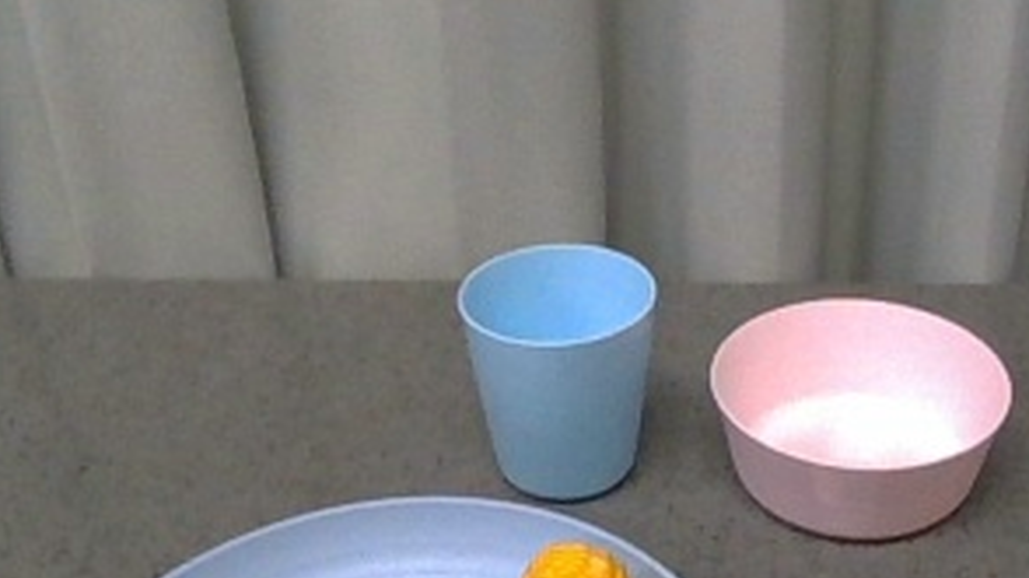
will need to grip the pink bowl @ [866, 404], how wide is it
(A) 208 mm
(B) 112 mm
B
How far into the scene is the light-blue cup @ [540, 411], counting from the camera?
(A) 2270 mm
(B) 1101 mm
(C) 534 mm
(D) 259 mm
C
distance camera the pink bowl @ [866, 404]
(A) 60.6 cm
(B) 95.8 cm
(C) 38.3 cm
A
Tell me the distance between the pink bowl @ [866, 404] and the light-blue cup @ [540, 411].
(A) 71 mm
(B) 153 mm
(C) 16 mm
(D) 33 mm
B
